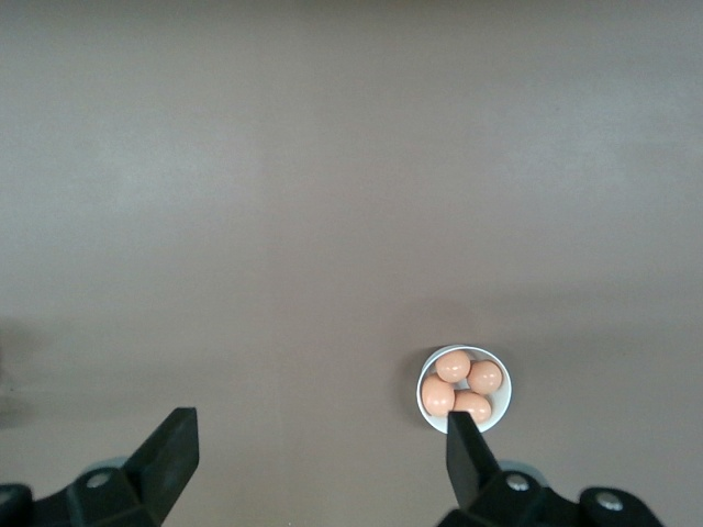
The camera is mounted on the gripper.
### Suppose someone pokes the white bowl seen at (499,400) so it slides right in the picture; does it go toward the centre or away from the centre of the frame?
Away from the centre.

### Which side border of the image, left or right, has more space between it and the white bowl seen at (499,400)?
Left.

